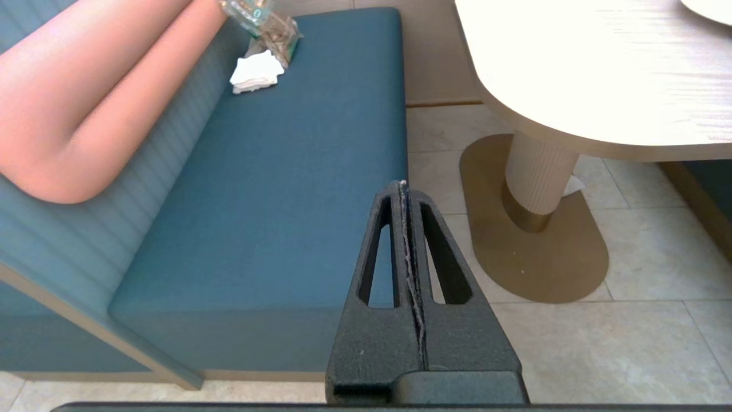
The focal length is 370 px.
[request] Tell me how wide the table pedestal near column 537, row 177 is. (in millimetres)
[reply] 422 millimetres
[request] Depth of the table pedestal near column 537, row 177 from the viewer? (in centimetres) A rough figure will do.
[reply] 106 centimetres
